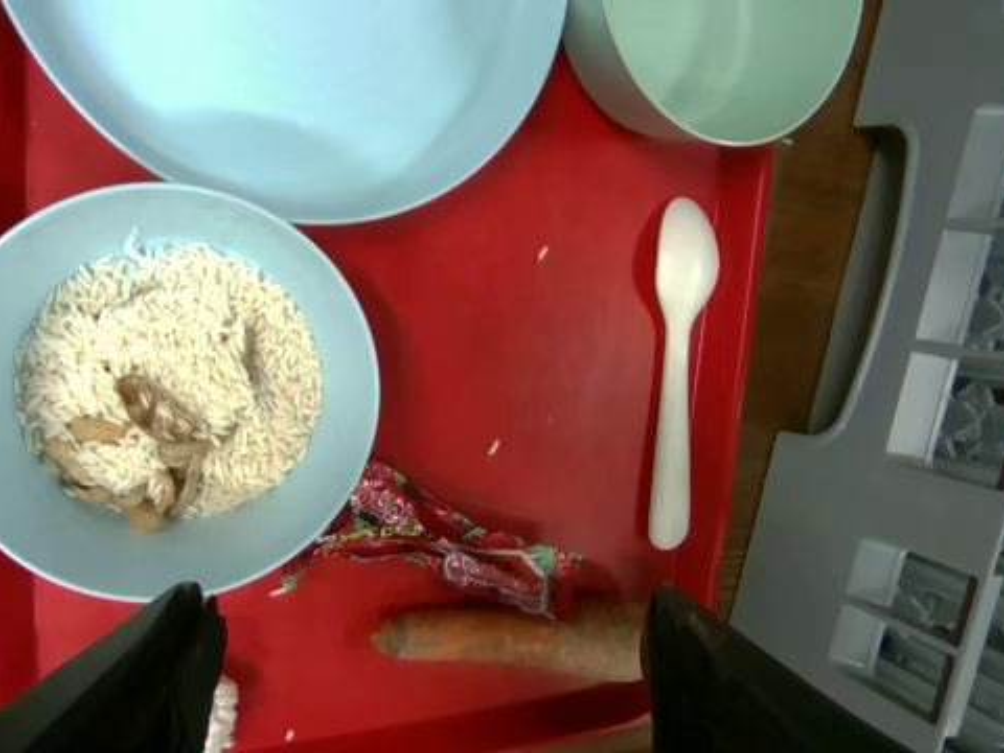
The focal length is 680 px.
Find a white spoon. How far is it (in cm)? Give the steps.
Position in the image: (689, 249)
Edges: (661, 549), (693, 201)
Size in the image = √((693 − 661)² + (549 − 201)²) = 349 px
Physical size ≈ 15.7 cm
Distance from the camera = focal length × physical size / size in the image = 680 × 15.7 / 349 = 30.6 cm
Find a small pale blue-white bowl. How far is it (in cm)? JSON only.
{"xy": [65, 536], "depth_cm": 20.1}
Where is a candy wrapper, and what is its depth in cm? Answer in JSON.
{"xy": [396, 523], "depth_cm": 26.5}
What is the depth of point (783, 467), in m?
0.336
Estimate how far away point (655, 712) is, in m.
0.089
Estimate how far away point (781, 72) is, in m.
0.271
